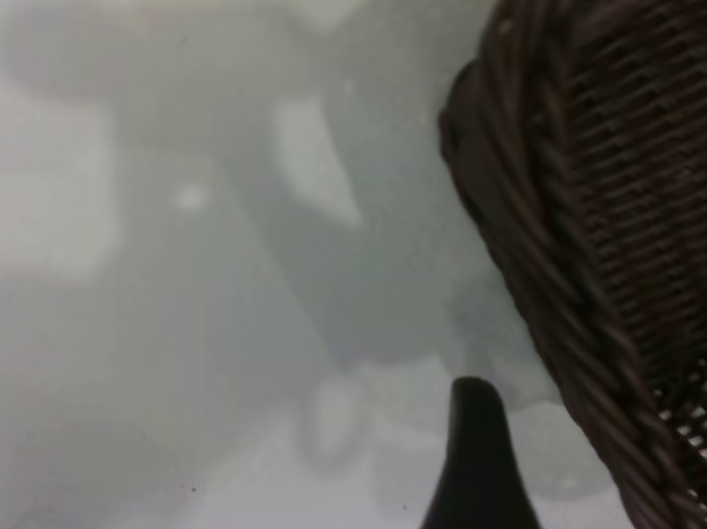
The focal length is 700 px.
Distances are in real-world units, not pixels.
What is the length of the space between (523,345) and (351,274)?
0.073 m

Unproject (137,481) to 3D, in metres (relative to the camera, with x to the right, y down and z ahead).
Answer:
(-0.071, 0.072, 0.231)

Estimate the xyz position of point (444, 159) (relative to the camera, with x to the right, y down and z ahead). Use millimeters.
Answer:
(31, -36, 241)

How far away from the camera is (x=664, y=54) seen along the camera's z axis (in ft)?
0.801

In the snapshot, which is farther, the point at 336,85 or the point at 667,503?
the point at 336,85

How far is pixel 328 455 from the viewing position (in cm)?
24.8

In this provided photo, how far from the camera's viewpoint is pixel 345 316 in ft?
0.790

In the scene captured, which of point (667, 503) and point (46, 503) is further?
point (46, 503)

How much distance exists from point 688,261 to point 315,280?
0.460 feet

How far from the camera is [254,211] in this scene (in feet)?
0.746

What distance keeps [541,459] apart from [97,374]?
166 millimetres

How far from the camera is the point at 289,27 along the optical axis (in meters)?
0.221

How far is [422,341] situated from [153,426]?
0.315 ft

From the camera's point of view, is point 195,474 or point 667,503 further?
point 195,474

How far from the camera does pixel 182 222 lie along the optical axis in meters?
0.222

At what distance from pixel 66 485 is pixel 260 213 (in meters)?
0.107

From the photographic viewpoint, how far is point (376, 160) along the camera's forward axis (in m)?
0.235

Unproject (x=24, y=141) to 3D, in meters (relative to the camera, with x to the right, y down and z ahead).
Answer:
(-0.096, -0.036, 0.208)

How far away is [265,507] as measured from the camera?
24.4 cm

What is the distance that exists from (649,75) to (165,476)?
0.215 metres

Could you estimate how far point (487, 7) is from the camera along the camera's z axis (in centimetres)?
23.7
